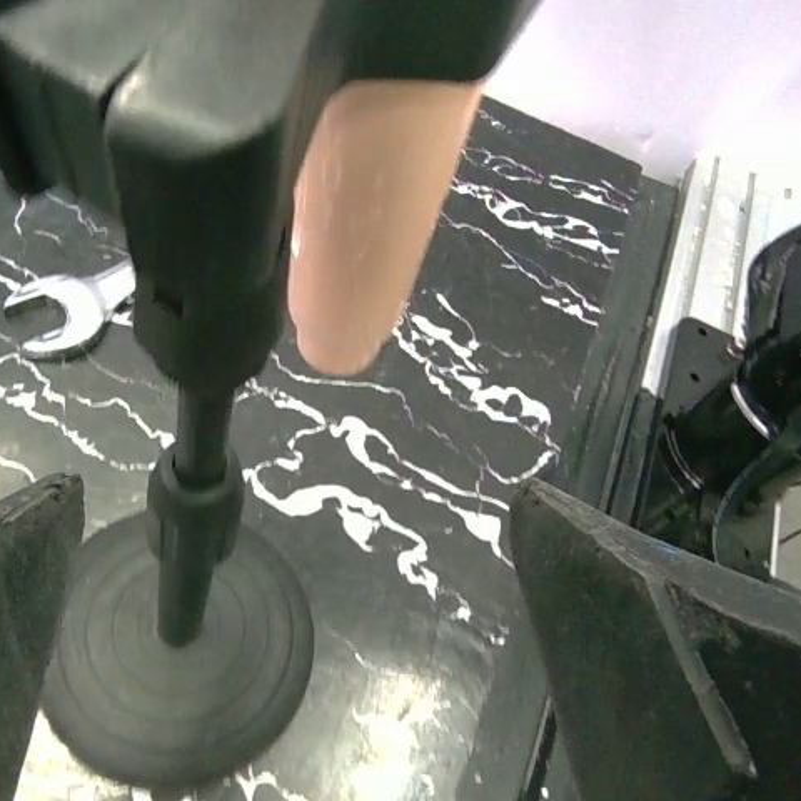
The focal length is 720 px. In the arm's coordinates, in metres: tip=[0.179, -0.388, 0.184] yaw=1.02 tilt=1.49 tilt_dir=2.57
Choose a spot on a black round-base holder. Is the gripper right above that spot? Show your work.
Black round-base holder: at (164, 713)
Going straight down, the gripper lands at: (222, 688)
Error right in the picture ≈ -0.021 m
Error up in the picture ≈ -0.010 m
Picture right, in the arm's axes = (cos(yaw), sin(yaw)) = (cos(1.02), sin(1.02)) = (0.523, 0.852)
Picture up, in the arm's axes = (-sin(yaw), cos(yaw)) = (-0.852, 0.523)
Move = error right × picture right + error up × picture up = -0.021 × (0.523, 0.852) + (-0.010) × (-0.852, 0.523) = (-0.002, -0.023) m
New position = tip + move = (0.179, -0.388) + (-0.002, -0.023) = (0.177, -0.411) m
Distance to move = √((-0.002)² + (-0.023)²) = 0.023 m
Lined up (within 0.02 m)? 0.023 ≥ 0.02, so no
